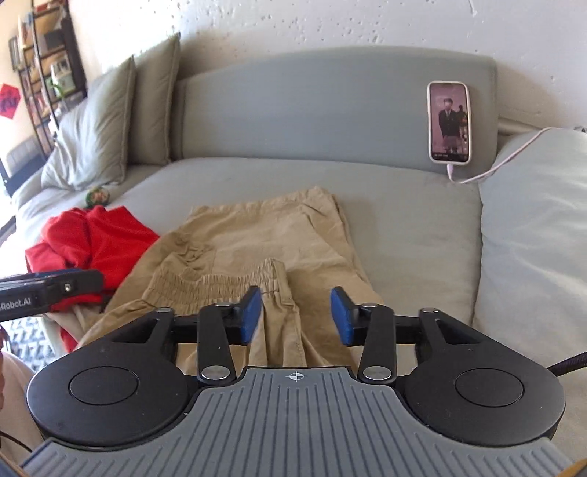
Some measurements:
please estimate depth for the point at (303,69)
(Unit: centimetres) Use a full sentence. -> The point at (303,69) appears at a camera distance of 57.2 centimeters.
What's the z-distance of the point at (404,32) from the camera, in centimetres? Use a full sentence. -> The point at (404,32) has a depth from the camera of 49.2 centimeters.
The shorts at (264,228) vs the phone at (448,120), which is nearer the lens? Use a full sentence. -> Of the two, the shorts at (264,228) and the phone at (448,120), the one nearest the camera is the shorts.
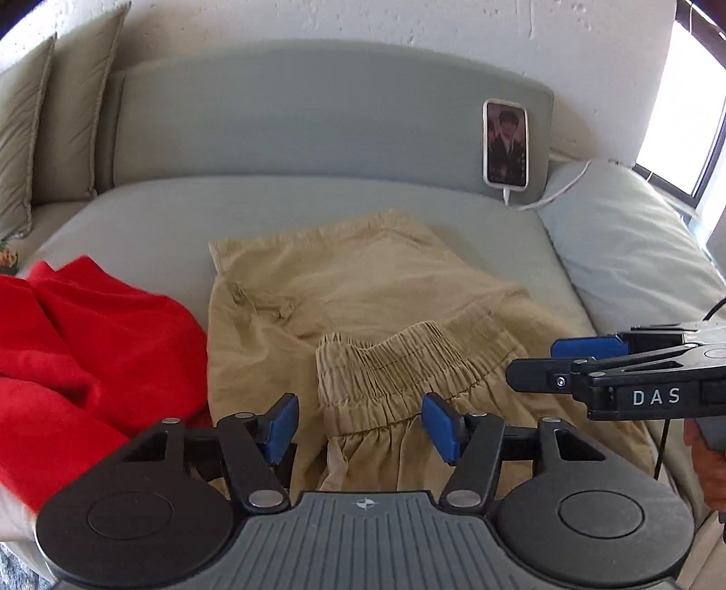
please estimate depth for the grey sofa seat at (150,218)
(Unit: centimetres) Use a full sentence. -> The grey sofa seat at (150,218) appears at a camera distance of 40.9 centimeters.
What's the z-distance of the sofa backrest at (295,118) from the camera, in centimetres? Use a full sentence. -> The sofa backrest at (295,118) has a depth from the camera of 51.0 centimeters.
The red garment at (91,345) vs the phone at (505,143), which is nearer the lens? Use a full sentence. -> Of the two, the red garment at (91,345) and the phone at (505,143), the one nearest the camera is the red garment.
